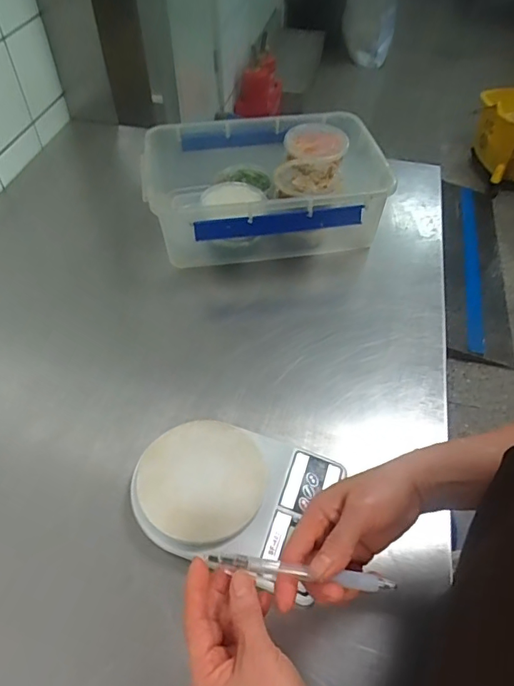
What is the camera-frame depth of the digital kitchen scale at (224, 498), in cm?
52.7
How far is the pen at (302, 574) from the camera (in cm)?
37.1
